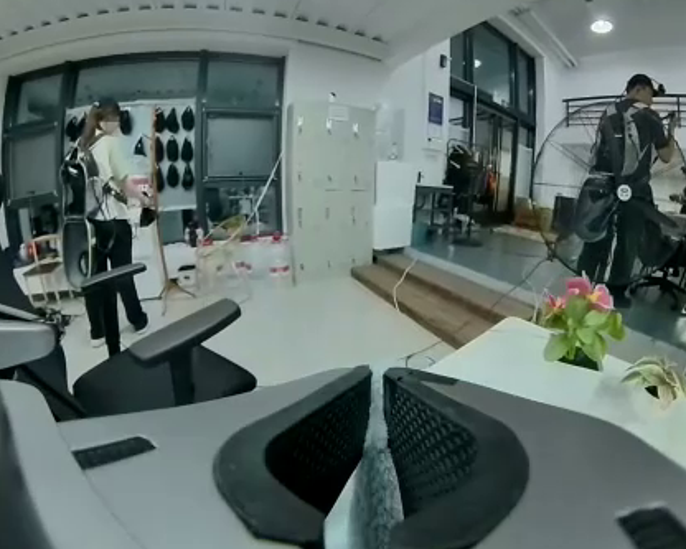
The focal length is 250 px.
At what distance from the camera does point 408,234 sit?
288.4 centimetres

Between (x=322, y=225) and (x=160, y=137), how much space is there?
2.070 metres

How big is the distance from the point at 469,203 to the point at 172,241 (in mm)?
4130

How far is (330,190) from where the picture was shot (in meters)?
2.421

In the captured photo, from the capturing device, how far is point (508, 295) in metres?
1.716

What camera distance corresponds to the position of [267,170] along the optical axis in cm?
277.8

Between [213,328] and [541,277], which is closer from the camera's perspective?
[213,328]

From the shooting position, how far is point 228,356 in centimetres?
151.9

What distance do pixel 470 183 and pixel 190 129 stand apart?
12.087 ft

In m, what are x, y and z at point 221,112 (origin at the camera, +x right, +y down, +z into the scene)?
(-1.423, -1.766, 2.379)

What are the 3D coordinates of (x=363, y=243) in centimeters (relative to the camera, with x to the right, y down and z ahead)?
(22.8, -34.9, 276.4)

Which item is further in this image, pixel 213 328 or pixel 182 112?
pixel 182 112

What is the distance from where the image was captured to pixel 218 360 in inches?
31.35

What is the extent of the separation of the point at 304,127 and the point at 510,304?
2.343 m

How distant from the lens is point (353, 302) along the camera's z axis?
7.188 feet

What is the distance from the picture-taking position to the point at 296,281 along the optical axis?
259.8 cm

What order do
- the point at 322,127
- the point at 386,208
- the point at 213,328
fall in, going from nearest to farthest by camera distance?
the point at 213,328 < the point at 322,127 < the point at 386,208
